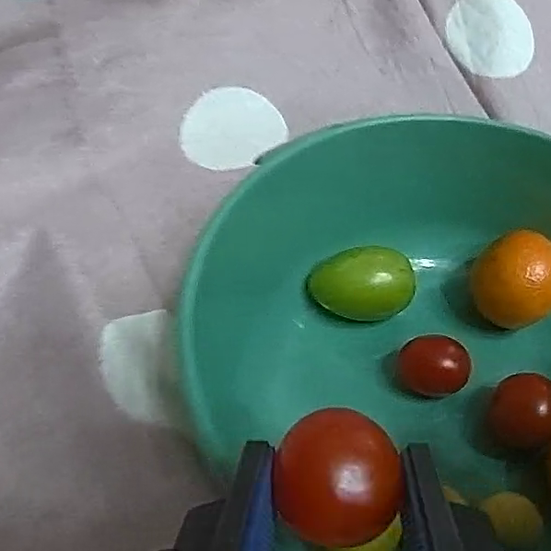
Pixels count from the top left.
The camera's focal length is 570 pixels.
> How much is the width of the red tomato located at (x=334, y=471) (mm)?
Something like 25 mm.
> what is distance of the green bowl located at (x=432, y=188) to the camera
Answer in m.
It's about 0.249 m away.
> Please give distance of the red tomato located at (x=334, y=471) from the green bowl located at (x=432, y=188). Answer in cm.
Around 17.5 cm, point to point.
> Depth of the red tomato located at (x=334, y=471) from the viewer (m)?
Somewhere near 0.103 m.
